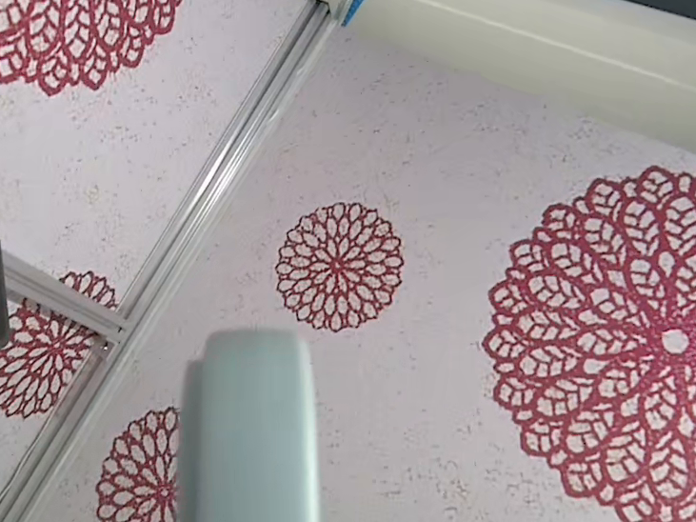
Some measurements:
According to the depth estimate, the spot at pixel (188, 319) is 88 centimeters from the camera.
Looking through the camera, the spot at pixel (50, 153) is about 66 centimeters away.
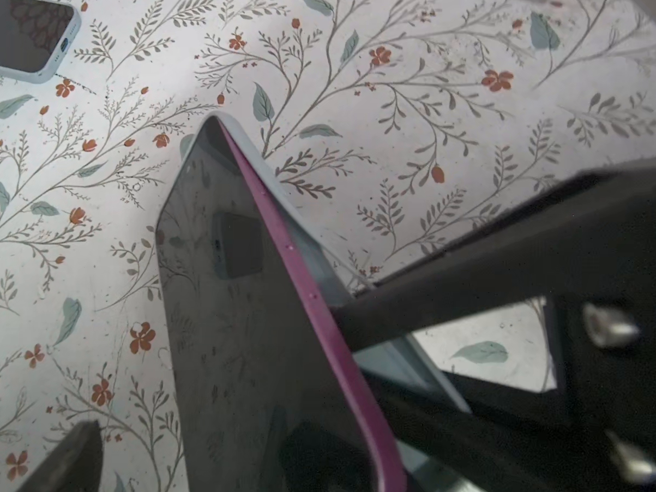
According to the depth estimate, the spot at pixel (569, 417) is 10 centimeters from the camera.
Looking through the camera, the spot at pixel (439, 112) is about 27 centimeters away.
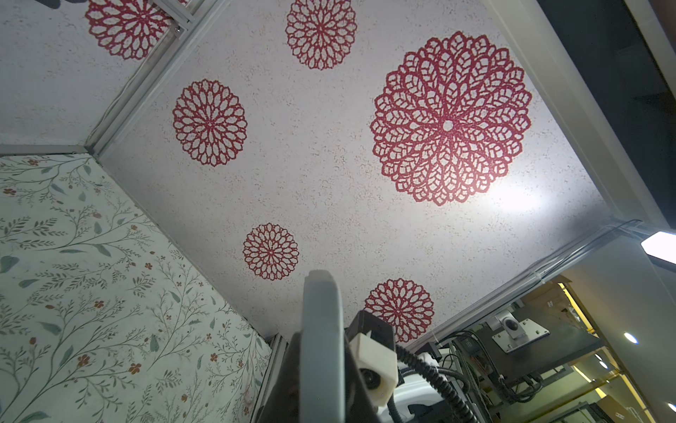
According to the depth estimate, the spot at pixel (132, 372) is 41 centimeters from the camera.
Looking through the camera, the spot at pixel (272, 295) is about 74 centimeters away.
